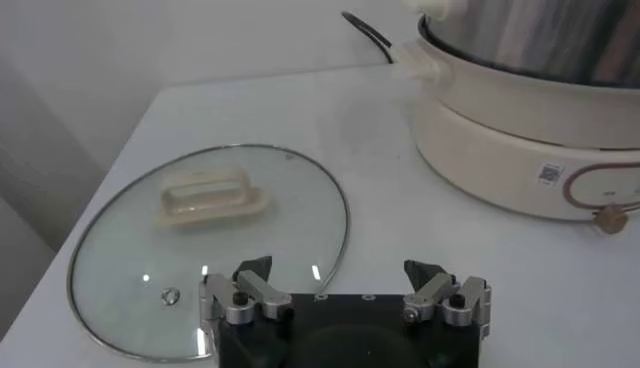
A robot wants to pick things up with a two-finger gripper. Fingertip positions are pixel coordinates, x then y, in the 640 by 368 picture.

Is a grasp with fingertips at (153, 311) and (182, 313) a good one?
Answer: No

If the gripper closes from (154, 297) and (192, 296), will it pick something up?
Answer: Yes

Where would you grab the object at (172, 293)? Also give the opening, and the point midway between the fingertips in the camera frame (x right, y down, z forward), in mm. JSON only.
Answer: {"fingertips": [[155, 297], [191, 299]], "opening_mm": 32, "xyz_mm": [-128, 97, 282]}

